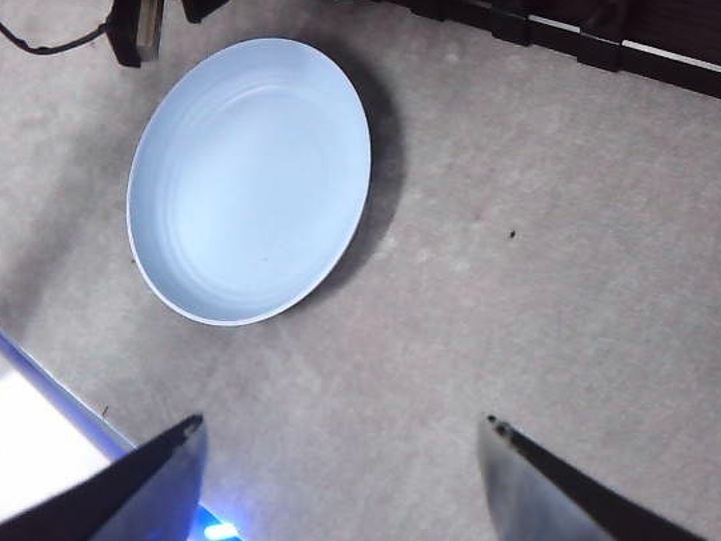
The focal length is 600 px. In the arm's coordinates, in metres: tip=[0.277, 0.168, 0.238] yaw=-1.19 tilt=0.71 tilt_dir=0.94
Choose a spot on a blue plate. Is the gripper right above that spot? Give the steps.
Blue plate: at (249, 177)
Where the gripper would land: (517, 440)
Offset right in the image ≈ -0.179 m
Offset up in the image ≈ 0.185 m
Image right, in the arm's axes = (cos(yaw), sin(yaw)) = (cos(-1.19), sin(-1.19)) = (0.372, -0.928)
Image up, in the arm's axes = (-sin(yaw), cos(yaw)) = (0.928, 0.372)
Move = offset right × image right + offset up × image up = -0.179 × (0.372, -0.928) + 0.185 × (0.928, 0.372) = (0.105, 0.235) m
New position = tip + move = (0.277, 0.168) + (0.105, 0.235) = (0.382, 0.403) m
Length of the move = √(0.105² + 0.235²) = 0.257 m
Lined up (within 0.02 m)? 0.257 ≥ 0.02, so no
